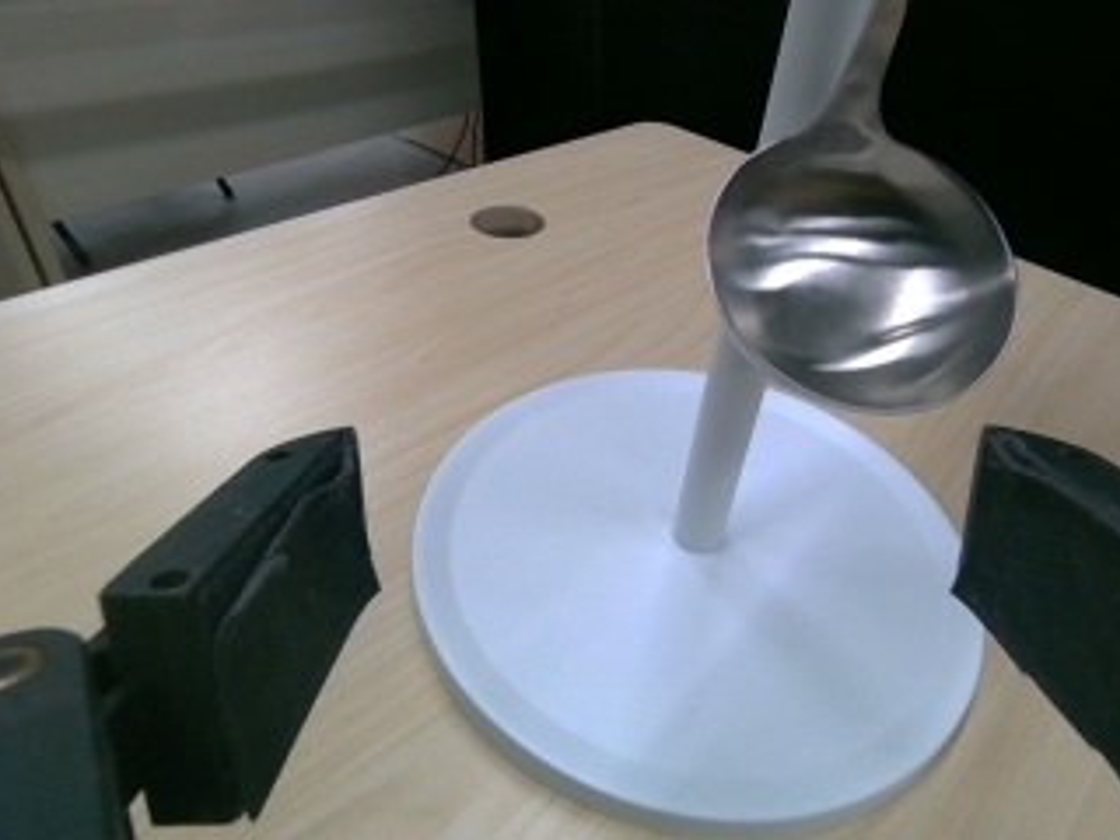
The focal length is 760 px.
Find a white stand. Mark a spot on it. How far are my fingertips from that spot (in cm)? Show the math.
Where the fingertips would meet: pixel (656, 470), depth ~ 11.4 cm
White stand: pixel (722, 691), depth ~ 24.1 cm
Forward = object depth - fingertip depth = 24.1 - 11.4 = 12.7 cm
Right of the fingertips ~ 3.2 cm
Down from the fingertips ~ 7.9 cm
Distance = sqrt(forward**2 + right**2 + down**2) = sqrt(12.7**2 + 3.2**2 + 7.9**2) = 15.3 cm
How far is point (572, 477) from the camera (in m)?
0.31
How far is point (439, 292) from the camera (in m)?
0.43
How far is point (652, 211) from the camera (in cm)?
53.1
